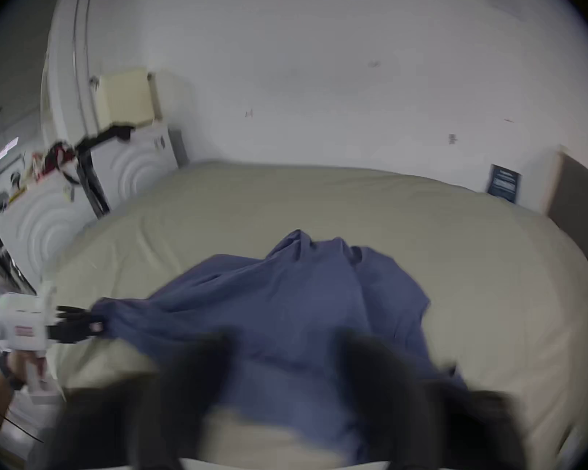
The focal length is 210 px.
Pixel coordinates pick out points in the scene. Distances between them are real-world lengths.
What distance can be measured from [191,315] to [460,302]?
0.455m

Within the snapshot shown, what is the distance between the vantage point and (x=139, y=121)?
1011 mm

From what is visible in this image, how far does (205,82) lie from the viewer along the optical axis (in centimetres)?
92.3

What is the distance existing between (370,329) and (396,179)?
639 millimetres

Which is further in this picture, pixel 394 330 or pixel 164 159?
pixel 164 159

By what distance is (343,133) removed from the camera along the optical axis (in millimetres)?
835

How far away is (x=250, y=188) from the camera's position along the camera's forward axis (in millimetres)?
714

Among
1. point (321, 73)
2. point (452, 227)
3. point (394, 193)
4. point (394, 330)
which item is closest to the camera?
point (394, 330)

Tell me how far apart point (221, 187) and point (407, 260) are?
26.70 inches

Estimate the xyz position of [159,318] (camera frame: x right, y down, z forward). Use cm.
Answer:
(-22.0, 13.6, 27.5)

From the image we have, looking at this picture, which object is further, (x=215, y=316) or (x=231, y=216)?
(x=231, y=216)

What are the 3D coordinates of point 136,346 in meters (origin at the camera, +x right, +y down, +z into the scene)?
(-0.233, 0.165, 0.218)

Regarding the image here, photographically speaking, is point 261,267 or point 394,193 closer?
point 261,267

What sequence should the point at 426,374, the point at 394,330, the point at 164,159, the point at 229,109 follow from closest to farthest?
the point at 426,374, the point at 394,330, the point at 229,109, the point at 164,159

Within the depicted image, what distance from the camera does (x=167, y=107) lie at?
1129mm

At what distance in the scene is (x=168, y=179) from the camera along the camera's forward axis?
38.10 inches

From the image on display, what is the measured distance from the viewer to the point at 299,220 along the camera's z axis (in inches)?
20.11

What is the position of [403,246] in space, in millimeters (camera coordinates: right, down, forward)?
(234, 24, 401)

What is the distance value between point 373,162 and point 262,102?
2.010 feet

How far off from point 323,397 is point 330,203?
488 mm

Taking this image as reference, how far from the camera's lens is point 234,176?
0.852 meters

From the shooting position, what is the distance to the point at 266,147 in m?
1.034

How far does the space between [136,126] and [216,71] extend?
2.227 feet
